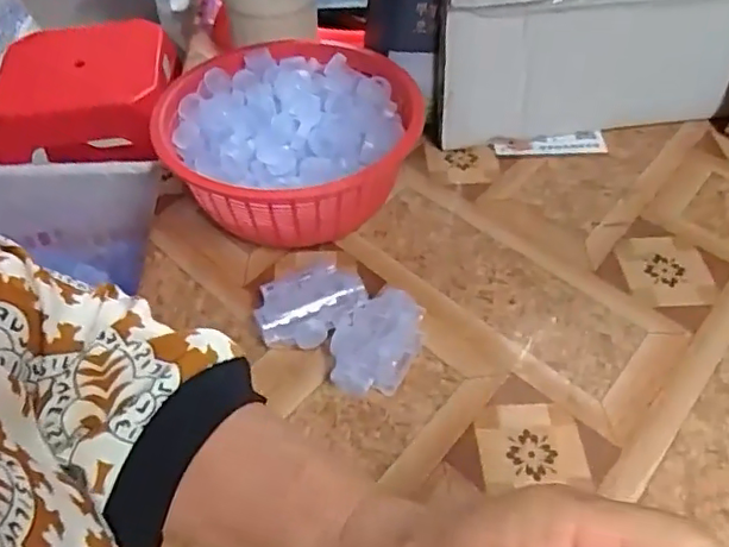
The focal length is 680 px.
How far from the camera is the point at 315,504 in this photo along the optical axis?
0.853 ft

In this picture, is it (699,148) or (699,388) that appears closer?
(699,388)

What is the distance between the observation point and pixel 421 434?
15.20 inches

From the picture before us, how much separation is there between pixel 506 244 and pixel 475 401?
13.6 cm

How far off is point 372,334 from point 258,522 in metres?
0.151

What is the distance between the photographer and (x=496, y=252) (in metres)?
0.480

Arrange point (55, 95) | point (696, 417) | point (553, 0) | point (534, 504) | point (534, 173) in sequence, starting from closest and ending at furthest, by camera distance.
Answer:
1. point (534, 504)
2. point (696, 417)
3. point (553, 0)
4. point (534, 173)
5. point (55, 95)

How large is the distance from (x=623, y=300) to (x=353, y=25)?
1.203 ft

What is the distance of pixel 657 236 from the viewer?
1.589 ft

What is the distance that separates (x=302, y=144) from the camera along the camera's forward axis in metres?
0.483

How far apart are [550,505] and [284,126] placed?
0.345m

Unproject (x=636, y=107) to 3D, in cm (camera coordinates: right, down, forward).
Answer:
(22.4, -13.6, 55.5)

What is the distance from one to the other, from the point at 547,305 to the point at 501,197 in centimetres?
11.0

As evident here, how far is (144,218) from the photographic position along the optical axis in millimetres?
1029

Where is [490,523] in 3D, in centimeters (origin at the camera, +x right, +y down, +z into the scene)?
(4.1, 8.1, 21.9)

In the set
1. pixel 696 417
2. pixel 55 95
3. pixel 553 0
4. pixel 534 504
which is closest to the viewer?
pixel 534 504

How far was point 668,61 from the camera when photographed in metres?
0.519

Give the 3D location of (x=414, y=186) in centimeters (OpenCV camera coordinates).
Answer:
(3.9, -6.8, 52.9)

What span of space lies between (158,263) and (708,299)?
1.230 ft

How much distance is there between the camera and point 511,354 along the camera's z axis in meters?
0.418

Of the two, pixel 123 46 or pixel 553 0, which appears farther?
pixel 123 46

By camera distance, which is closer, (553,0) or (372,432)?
(372,432)

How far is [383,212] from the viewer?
51.4cm
